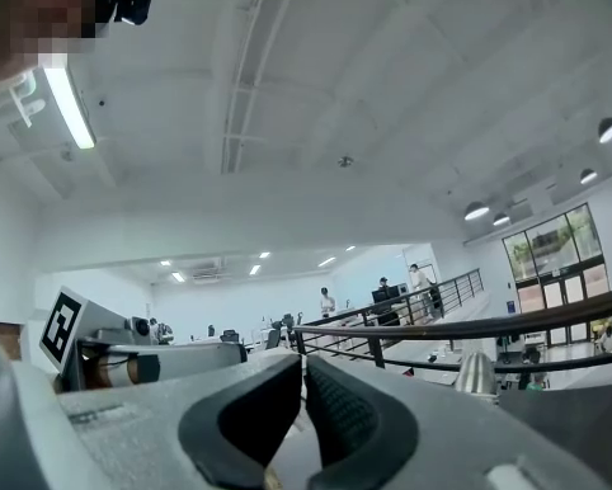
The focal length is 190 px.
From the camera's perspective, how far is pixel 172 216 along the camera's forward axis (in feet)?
7.443

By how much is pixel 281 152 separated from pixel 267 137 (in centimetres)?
35.1

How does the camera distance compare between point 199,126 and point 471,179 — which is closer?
point 199,126

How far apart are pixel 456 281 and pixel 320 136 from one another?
215.02 inches

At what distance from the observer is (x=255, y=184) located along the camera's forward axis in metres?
2.862

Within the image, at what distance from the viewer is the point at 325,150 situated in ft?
10.121

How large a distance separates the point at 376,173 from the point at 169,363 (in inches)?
173.16

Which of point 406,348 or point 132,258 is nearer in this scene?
point 132,258

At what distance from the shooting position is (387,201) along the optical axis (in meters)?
3.972

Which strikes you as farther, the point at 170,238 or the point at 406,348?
the point at 406,348

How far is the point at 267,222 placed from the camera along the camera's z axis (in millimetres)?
2789

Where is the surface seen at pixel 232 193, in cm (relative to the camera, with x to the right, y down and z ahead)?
(-107.0, -76.6, 268.8)

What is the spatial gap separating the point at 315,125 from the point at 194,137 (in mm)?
1641

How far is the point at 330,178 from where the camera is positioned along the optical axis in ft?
11.352

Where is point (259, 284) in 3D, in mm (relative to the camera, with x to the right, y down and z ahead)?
(-1499, 1286, 5984)

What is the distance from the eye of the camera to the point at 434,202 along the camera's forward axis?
4.925 meters

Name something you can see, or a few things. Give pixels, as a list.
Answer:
- lamp (479,373)

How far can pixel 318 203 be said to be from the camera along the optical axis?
3222 millimetres
